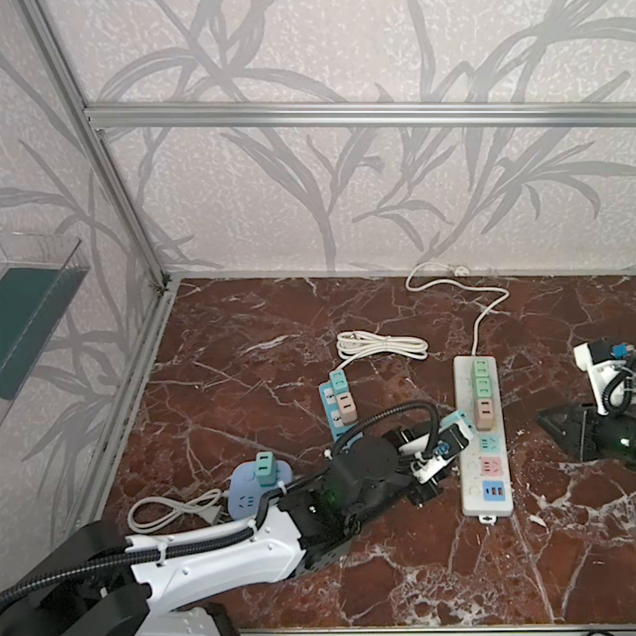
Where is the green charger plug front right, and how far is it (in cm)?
(480, 373), 99.8 cm
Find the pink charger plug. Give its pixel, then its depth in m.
(347, 403), 0.957 m
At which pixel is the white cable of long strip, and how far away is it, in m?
(507, 293), 1.185 m
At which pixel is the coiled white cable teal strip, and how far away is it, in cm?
(350, 345), 109.2 cm
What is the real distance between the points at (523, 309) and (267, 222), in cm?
58.1
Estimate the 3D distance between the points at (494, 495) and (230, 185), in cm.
77.2
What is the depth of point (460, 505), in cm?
90.5
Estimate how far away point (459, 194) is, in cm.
113.7
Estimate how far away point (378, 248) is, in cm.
124.2
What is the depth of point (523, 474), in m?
0.949
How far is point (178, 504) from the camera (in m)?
0.905
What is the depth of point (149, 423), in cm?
101.3
